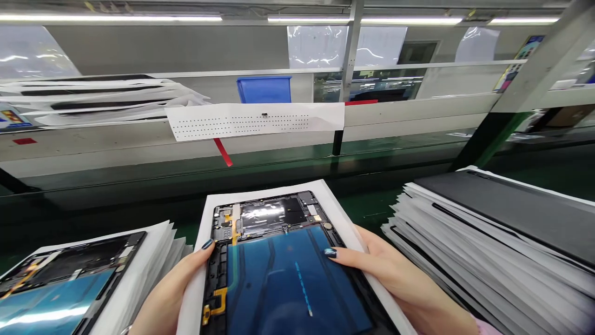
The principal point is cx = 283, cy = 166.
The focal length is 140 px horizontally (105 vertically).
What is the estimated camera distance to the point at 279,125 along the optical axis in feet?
0.862

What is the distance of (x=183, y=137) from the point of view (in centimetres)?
22.8

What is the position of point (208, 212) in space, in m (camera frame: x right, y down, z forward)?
(-0.109, 0.089, 0.211)

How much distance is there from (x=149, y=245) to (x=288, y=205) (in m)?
0.260

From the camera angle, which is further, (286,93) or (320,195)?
(286,93)

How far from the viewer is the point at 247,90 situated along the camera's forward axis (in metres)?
0.542

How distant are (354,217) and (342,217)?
1.278ft

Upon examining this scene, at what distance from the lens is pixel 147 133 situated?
283mm

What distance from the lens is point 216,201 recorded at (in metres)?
0.223

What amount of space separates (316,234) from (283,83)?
64.3cm

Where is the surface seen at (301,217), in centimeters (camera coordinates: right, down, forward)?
(2.5, 9.7, 20.5)

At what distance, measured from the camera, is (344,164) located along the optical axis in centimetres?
113.1

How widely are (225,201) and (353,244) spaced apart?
7.41 inches

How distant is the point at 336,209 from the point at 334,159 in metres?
1.021

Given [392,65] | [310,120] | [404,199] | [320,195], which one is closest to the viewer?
[320,195]

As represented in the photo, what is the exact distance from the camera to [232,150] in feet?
4.547

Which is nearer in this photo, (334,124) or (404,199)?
(334,124)

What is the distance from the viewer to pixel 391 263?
0.472 ft

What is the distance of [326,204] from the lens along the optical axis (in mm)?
220

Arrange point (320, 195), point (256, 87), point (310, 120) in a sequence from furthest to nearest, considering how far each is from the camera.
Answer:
point (256, 87)
point (310, 120)
point (320, 195)

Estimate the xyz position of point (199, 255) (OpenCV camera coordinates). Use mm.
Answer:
(-90, 126, 154)

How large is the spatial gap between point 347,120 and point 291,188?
0.672ft

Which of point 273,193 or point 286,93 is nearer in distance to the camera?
point 273,193
